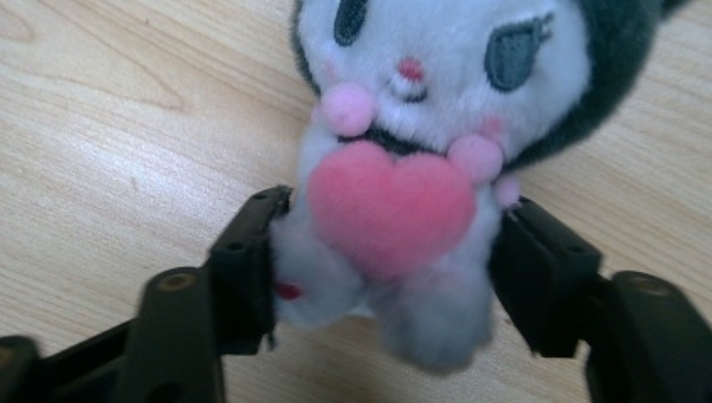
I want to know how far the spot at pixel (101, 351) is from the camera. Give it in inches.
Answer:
~2.5in
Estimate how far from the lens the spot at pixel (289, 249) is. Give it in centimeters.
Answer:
~7.8cm
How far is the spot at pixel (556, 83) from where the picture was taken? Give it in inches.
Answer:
~2.5in
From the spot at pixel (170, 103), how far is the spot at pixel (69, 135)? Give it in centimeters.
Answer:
~3.3cm
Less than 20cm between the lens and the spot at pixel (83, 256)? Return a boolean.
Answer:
True
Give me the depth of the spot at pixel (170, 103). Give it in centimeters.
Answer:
~11.1cm
